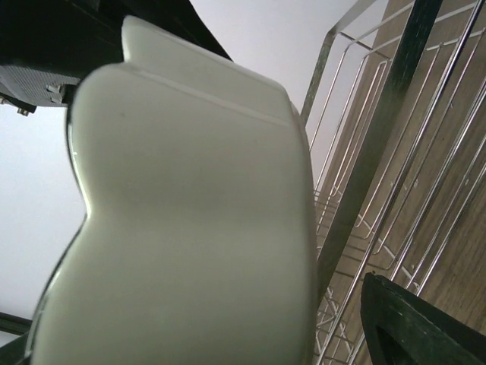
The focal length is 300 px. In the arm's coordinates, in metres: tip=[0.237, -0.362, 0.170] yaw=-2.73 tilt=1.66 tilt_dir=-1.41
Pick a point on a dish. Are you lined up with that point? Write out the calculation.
Dish: at (190, 229)
Where the gripper would land if lowered straight down: right of the picture
Offset right in the picture ~ 0.029 m (measured parallel to the ground, though from here the point appears left of the landing spot)
Offset up in the picture ~ -0.038 m
Picture right, in the arm's axes = (cos(yaw), sin(yaw)) = (cos(-2.73), sin(-2.73)) = (-0.916, -0.400)
Picture up, in the arm's axes = (-sin(yaw), cos(yaw)) = (0.400, -0.916)
Move = offset right * picture right + offset up * picture up = 0.029 * (-0.916, -0.400) + (-0.038) * (0.400, -0.916) = (-0.042, 0.023) m
Goal = tip + move = (0.237, -0.362) + (-0.042, 0.023) = (0.195, -0.339) m
Distance to move = sqrt((-0.042)**2 + 0.023**2) = 0.048 m
Lined up (within 0.02 m)? 0.048 >= 0.02, so no
